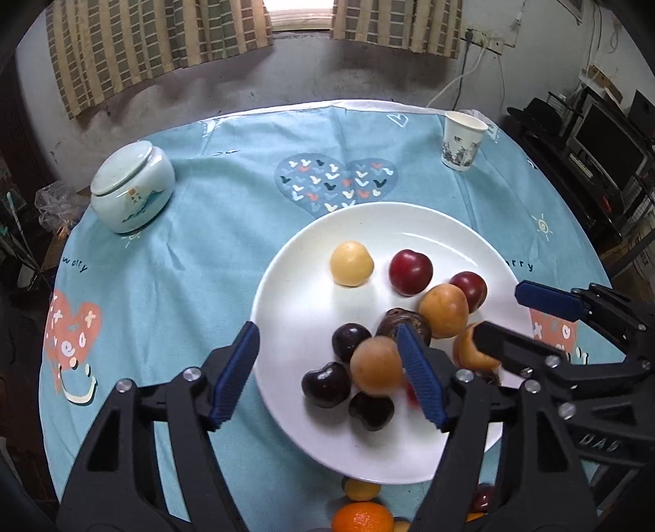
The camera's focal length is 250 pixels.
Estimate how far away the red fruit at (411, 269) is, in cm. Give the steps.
True size ≈ 3.9 cm
Endpoints: (403, 295), (417, 252)
Apparent size = √((417 - 403)² + (295 - 252)²) = 45 px
Depth = focal length · true size / apparent size = 250 · 3.9 / 45 = 21.7 cm
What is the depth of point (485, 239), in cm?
26.9
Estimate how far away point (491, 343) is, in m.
0.101
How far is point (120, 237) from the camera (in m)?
0.263
